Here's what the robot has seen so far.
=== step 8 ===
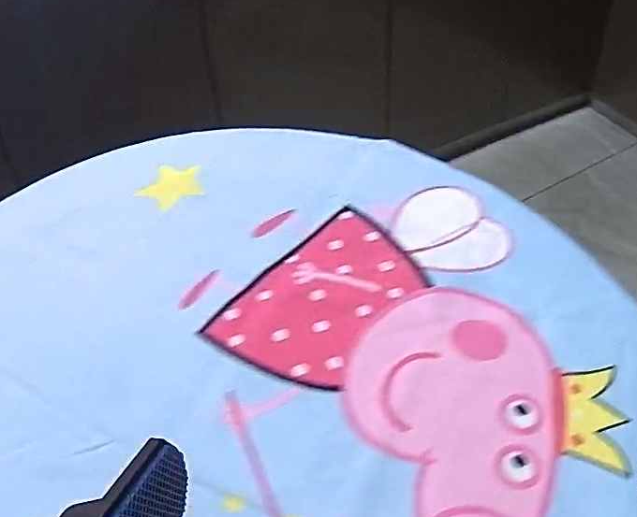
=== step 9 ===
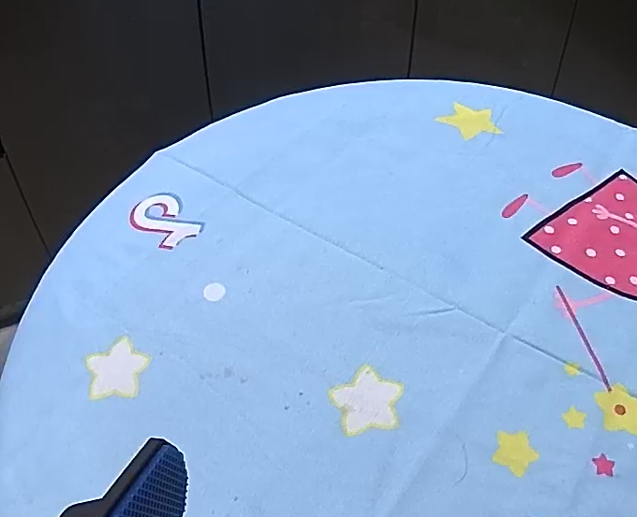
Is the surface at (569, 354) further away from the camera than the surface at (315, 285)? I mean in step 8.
no

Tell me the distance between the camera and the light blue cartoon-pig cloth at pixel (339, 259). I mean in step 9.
I'd estimate 34.5 cm.

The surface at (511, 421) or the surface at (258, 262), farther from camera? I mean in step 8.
The surface at (258, 262) is the more distant one.

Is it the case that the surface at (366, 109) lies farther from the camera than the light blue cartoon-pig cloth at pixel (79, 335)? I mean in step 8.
yes

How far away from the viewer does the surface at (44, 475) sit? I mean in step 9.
Its depth is about 25.1 cm.

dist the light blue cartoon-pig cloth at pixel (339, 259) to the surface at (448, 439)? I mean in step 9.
About 13.0 cm apart.

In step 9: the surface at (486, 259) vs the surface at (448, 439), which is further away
That would be the surface at (486, 259).

